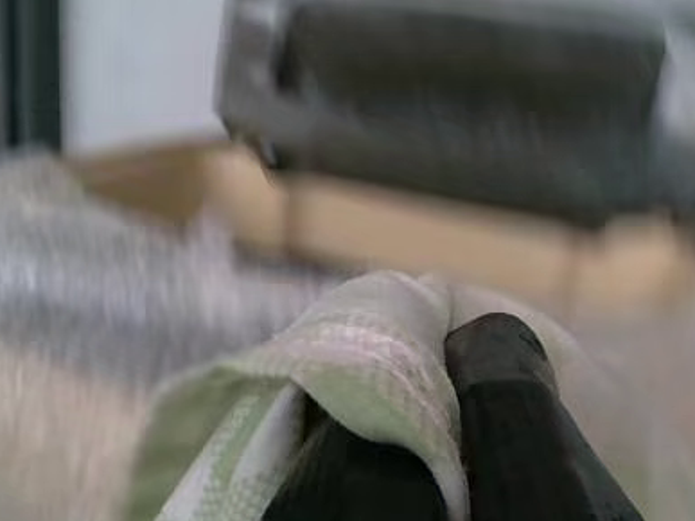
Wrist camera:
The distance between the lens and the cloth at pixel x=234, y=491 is 2.8 inches.
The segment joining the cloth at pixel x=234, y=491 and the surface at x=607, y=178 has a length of 18.4 inches.
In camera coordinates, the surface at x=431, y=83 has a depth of 21.9 inches.
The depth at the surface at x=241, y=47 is 24.7 inches.
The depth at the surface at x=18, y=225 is 14.2 inches.
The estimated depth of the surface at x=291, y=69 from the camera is 24.1 inches.
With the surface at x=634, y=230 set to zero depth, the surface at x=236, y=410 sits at -15.5 inches.
